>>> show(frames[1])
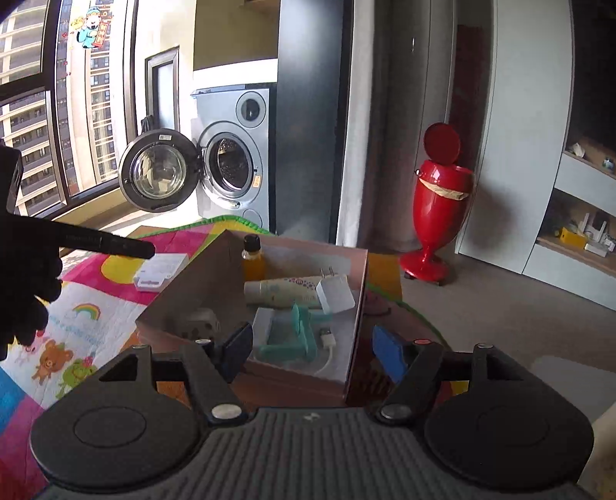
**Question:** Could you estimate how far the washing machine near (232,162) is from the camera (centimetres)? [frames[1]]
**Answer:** about 156.5 cm

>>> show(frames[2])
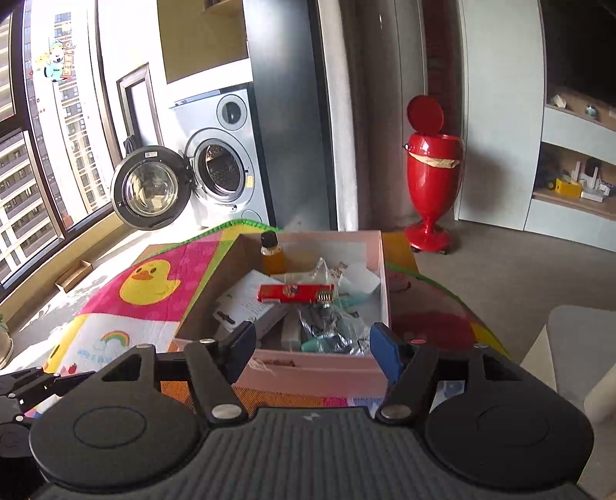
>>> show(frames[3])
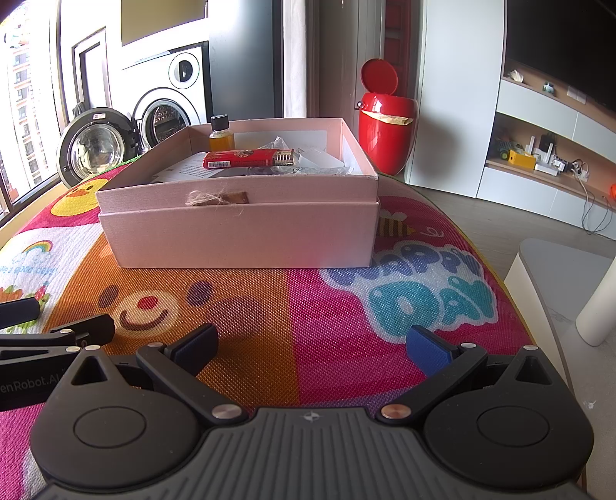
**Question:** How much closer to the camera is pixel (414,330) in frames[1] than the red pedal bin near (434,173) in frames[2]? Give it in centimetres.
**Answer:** 71.0 cm

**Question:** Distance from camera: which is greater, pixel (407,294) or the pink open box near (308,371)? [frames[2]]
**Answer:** pixel (407,294)

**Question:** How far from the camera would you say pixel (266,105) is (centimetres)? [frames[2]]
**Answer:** about 114.4 cm

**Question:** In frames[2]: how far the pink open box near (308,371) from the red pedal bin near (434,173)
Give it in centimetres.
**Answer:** about 104.3 cm

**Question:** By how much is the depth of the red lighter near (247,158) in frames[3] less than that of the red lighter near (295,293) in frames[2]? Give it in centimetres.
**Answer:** 6.5 cm

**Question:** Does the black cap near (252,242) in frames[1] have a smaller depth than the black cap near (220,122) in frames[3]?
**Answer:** no

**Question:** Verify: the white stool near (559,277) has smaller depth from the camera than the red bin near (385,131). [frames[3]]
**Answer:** yes

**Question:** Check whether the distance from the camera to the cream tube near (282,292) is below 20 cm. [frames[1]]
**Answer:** no

